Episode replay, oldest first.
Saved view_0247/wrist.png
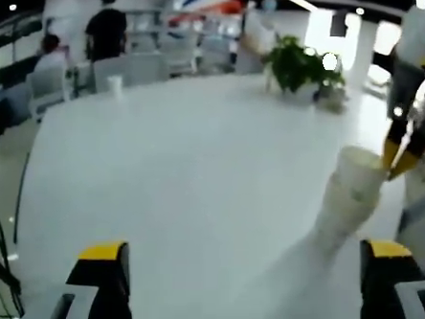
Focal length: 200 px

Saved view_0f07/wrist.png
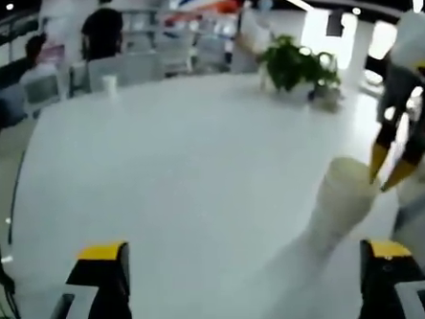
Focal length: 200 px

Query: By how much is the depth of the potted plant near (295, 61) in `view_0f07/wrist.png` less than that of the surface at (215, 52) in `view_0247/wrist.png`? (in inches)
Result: 78.9
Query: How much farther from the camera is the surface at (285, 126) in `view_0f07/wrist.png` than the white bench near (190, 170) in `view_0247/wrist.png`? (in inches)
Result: 8.4
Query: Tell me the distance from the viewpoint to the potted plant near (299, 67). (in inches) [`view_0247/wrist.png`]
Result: 28.9
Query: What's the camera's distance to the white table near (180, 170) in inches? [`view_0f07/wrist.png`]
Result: 15.4
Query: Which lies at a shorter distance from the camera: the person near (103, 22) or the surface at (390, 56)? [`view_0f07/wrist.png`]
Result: surface at (390, 56)
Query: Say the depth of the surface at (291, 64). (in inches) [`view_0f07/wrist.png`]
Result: 29.2
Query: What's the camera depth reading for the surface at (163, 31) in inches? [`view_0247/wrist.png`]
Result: 166.1
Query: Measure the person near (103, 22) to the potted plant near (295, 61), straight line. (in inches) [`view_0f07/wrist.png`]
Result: 85.0
